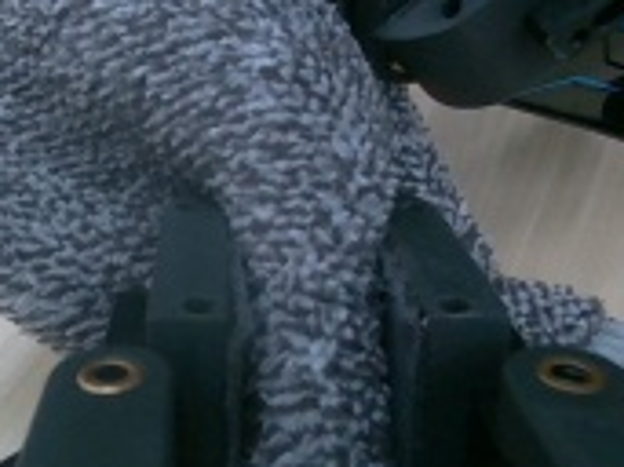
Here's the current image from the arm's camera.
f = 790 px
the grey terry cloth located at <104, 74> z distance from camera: 87mm.
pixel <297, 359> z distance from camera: 76mm.
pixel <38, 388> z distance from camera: 190mm.
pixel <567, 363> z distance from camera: 71mm.
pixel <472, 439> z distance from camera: 74mm.
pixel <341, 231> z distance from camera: 83mm.
